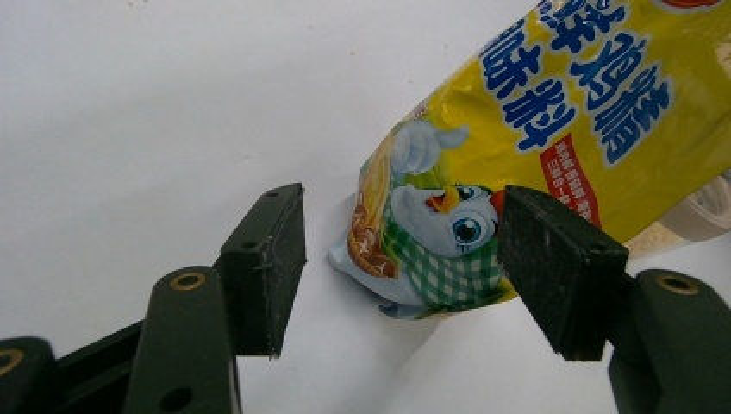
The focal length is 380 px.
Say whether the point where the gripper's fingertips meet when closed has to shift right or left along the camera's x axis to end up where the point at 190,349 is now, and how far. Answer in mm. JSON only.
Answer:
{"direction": "left", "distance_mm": 35}

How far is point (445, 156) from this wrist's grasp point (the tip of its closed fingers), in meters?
0.05

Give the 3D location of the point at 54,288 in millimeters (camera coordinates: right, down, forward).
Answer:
(-125, 33, 150)

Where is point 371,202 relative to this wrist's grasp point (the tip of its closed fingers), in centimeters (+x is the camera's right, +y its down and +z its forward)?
(-0.7, -0.4, 6.0)

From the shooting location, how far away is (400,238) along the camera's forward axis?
159 mm

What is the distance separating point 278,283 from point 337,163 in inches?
6.35

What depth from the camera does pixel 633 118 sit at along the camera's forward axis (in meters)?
0.10

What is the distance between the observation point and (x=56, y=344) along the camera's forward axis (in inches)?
5.58

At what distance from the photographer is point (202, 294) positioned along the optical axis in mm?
65

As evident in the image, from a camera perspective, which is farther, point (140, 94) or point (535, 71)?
point (140, 94)

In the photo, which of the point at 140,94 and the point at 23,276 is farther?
the point at 140,94

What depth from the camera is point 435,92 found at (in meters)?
0.16

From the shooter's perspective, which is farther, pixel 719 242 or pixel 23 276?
pixel 719 242

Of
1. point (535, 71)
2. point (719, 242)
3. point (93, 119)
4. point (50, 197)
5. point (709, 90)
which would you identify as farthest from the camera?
point (719, 242)

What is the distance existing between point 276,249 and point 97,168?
14.9 centimetres

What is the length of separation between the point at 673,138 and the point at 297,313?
0.16 m

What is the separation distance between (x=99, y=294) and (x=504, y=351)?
0.21 metres

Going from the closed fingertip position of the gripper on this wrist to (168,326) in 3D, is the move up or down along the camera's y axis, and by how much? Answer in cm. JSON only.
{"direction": "down", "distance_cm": 1.7}

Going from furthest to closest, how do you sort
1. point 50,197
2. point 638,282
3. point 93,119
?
point 93,119, point 50,197, point 638,282

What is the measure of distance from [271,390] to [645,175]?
0.16 meters

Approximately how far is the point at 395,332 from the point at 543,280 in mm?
128

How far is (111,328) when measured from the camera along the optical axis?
15.0cm

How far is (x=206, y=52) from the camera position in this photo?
23.4cm

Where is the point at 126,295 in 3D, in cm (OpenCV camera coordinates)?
(-10.1, 3.8, 15.8)

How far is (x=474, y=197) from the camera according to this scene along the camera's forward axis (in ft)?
0.45

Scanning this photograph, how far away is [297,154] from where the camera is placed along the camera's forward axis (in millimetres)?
226

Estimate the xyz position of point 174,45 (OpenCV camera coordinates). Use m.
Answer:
(-0.116, -0.099, 0.227)
